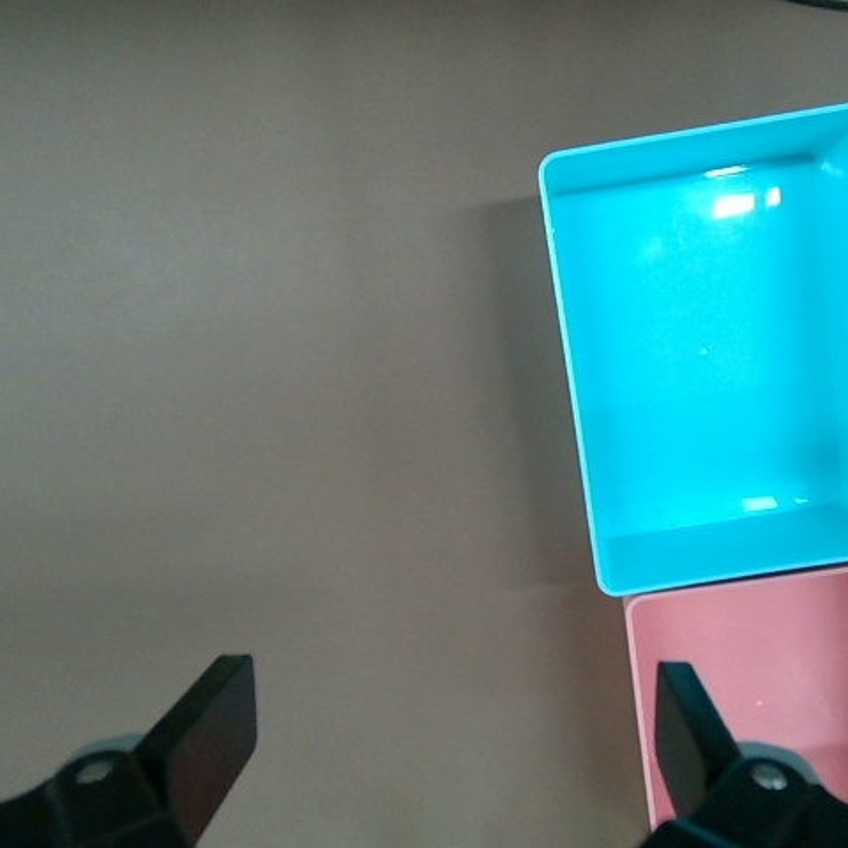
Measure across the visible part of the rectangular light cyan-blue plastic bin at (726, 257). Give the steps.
True span ≈ 32.3 cm
Edges: (713, 128), (777, 571)
Span in the image = √((777 − 713)² + (571 − 128)²) = 448 px
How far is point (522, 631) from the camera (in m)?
0.613
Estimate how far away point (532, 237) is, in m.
0.563
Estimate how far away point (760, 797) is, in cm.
10.0
